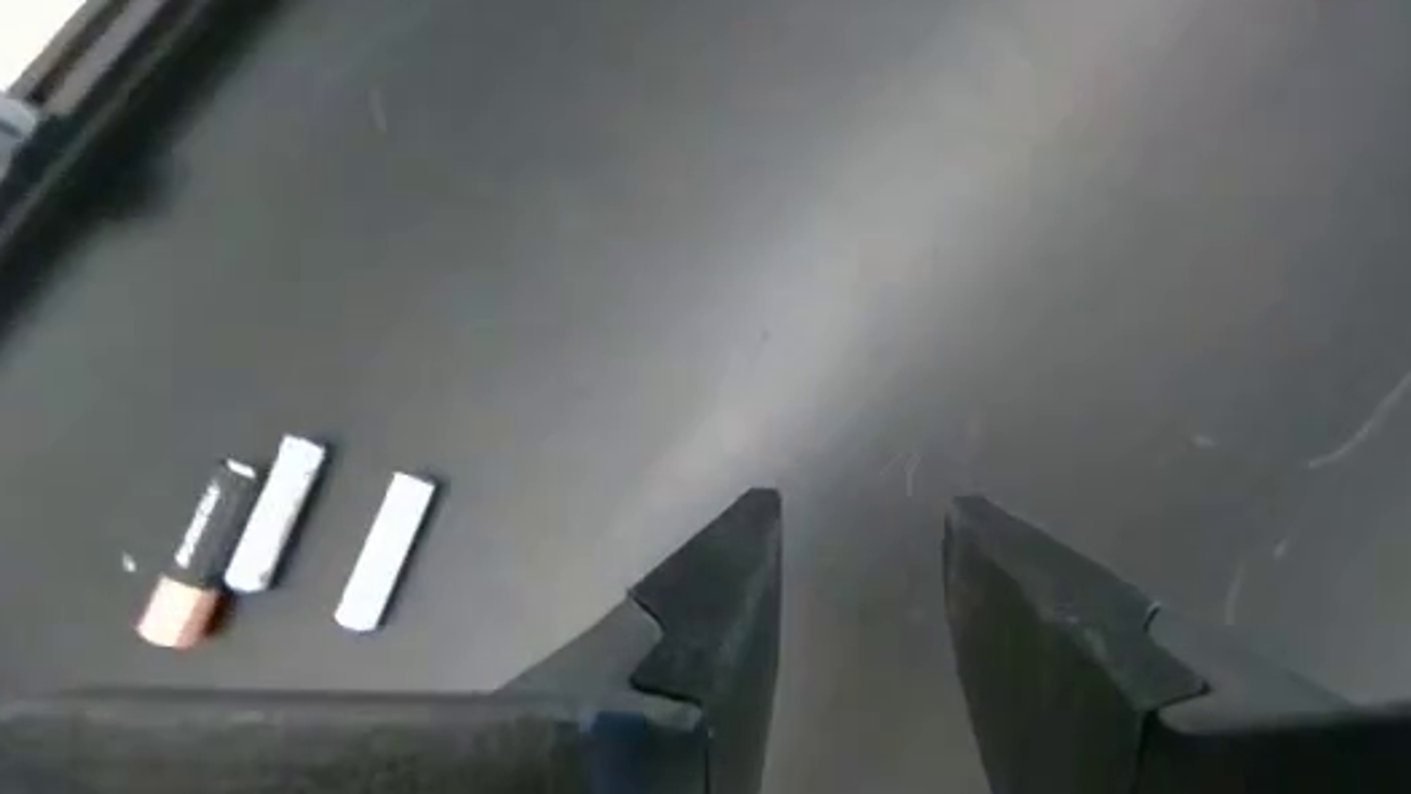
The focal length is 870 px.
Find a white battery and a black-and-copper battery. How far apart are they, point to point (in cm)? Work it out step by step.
White battery: pixel (371, 588), depth ≈ 22.5 cm
Black-and-copper battery: pixel (186, 602), depth ≈ 22.0 cm
Gap across the image ≈ 4.5 cm
Depth gap = 22.5 - 22.0 = 0.5 cm
Distance = sqrt(gap across the image^2 + depth gap^2) = sqrt(4.5^2 + 0.5^2) = 4.5 cm
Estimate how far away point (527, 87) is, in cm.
24.6
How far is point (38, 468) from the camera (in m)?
0.243
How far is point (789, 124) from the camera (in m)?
0.239
